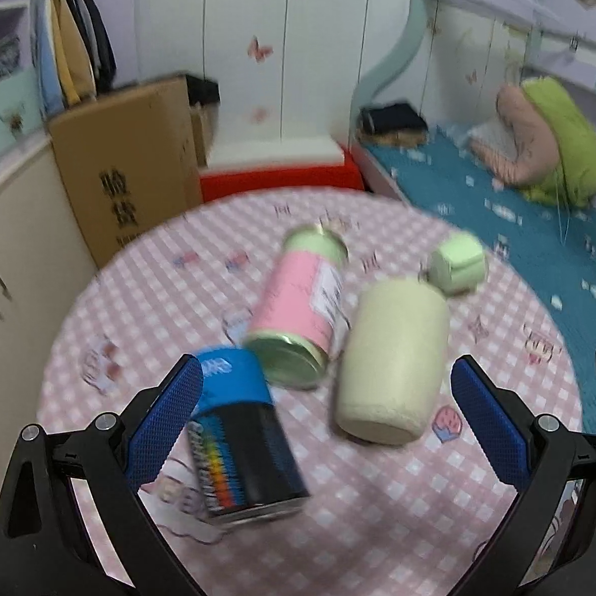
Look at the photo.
Give me the direct distance from the blue-black CoolTowel can at x=247, y=469 to the cardboard box at x=124, y=149. Round it.

It's about 99 cm.

Before I do anything, I need to know how wide the pink-labelled green can at x=292, y=326 is. Round it.

About 6 cm.

Say the depth of the cardboard box at x=124, y=149. Round it.

77 cm, roughly.

The pink-labelled green can at x=292, y=326 vs the blue-black CoolTowel can at x=247, y=469, which is nearer the lens?

The blue-black CoolTowel can, I think.

